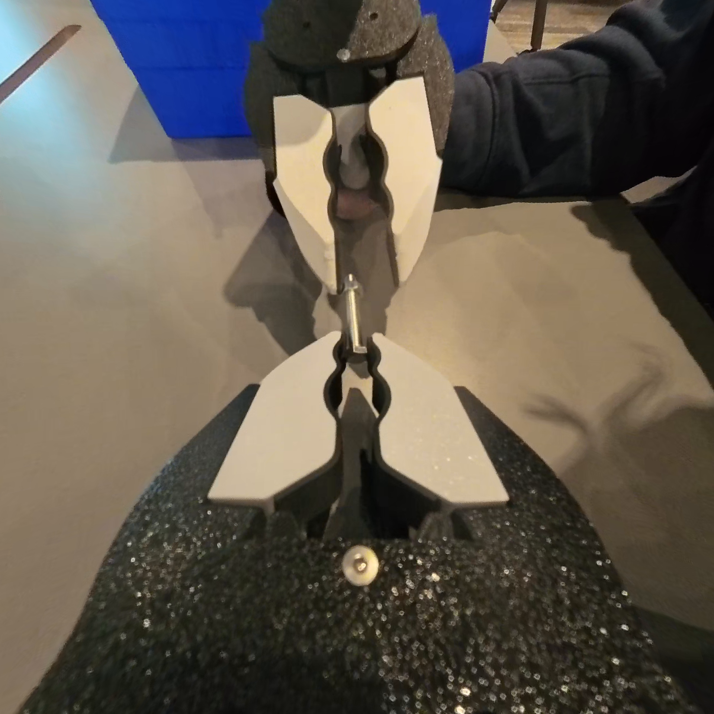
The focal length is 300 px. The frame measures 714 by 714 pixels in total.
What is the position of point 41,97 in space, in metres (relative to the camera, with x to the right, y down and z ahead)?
(-0.323, -0.266, 0.306)

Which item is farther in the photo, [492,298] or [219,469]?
[492,298]

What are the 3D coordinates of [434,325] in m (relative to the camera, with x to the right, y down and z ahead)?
(0.049, -0.020, 0.188)

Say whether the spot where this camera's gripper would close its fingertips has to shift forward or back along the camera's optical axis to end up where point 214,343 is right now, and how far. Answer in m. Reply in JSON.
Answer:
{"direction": "forward", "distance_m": 0.033}

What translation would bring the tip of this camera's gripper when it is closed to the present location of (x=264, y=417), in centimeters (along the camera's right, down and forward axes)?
(-2.6, 2.6, -6.0)

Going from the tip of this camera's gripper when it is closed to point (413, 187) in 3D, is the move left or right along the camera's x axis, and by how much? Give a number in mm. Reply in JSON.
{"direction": "right", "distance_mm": 24}

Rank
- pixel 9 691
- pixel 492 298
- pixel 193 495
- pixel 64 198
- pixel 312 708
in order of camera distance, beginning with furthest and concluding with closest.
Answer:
1. pixel 64 198
2. pixel 492 298
3. pixel 9 691
4. pixel 193 495
5. pixel 312 708

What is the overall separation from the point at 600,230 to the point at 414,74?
19.8cm

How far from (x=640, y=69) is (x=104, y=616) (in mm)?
363

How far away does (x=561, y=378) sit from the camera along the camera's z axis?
173 mm

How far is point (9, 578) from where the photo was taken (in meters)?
0.121

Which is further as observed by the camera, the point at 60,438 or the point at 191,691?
the point at 60,438

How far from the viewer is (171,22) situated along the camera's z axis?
0.684 feet

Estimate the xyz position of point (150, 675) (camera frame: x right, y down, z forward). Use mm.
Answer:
(-27, 41, 39)

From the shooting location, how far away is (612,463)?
15.1cm

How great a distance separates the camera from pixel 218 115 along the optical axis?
10.43 inches

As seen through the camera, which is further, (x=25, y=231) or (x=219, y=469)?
(x=25, y=231)

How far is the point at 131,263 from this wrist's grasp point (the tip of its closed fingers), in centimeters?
17.4

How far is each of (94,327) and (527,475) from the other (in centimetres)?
23.0

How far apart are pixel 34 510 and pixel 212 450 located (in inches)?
5.12

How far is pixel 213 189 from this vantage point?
246mm

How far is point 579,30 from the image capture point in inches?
95.60

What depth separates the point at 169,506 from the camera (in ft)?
0.203

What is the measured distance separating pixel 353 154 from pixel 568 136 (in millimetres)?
177

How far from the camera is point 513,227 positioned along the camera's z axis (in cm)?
23.5

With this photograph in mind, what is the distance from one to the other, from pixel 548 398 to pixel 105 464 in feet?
0.754

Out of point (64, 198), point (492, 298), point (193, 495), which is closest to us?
point (193, 495)
